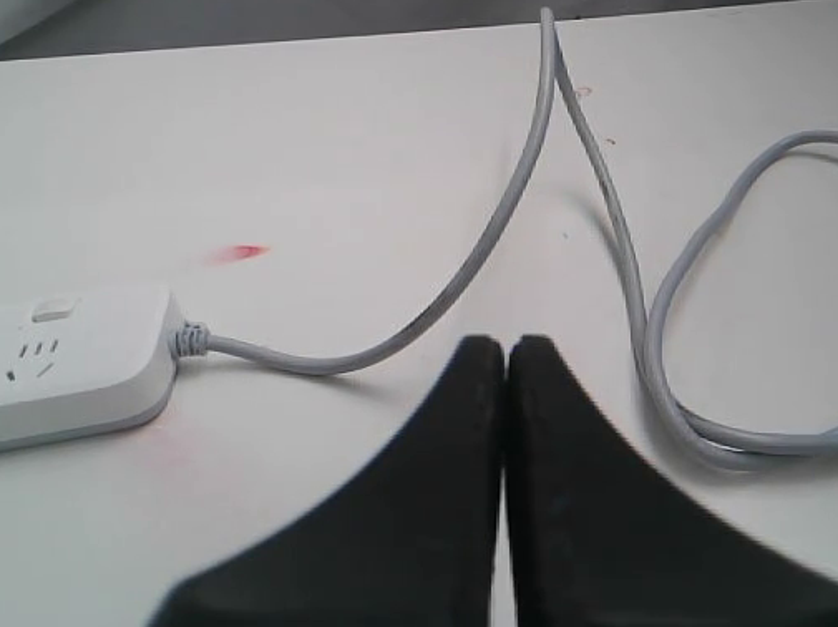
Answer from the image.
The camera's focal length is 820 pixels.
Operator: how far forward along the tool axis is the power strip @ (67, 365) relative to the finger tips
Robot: 7.8 in
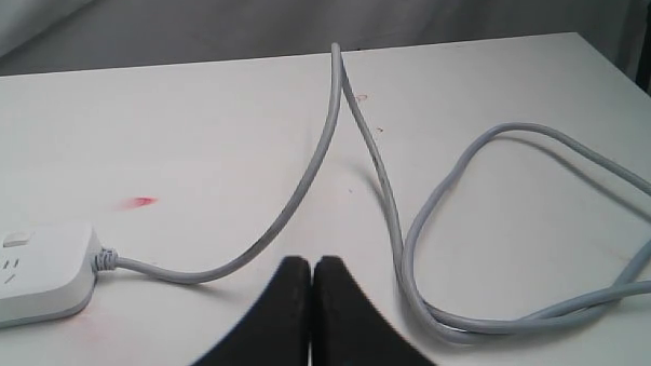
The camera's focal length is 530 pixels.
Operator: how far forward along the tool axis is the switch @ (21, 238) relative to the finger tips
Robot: 9.2 in
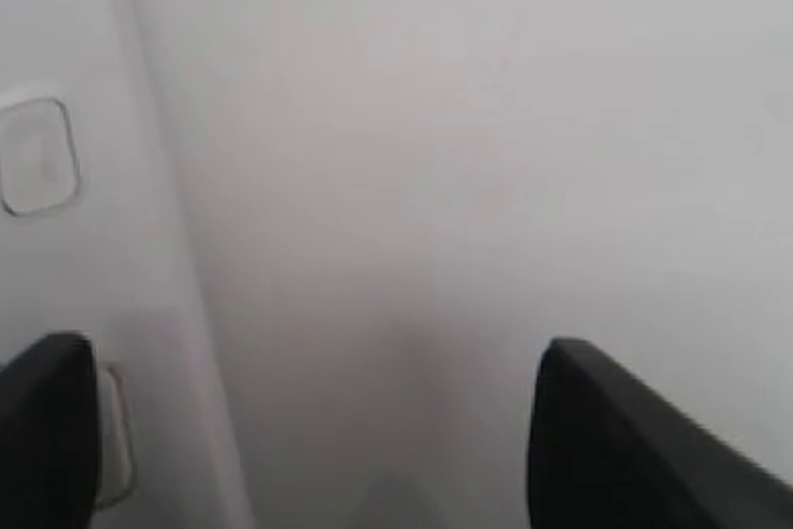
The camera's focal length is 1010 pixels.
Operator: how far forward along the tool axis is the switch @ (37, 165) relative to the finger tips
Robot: 1.5 in
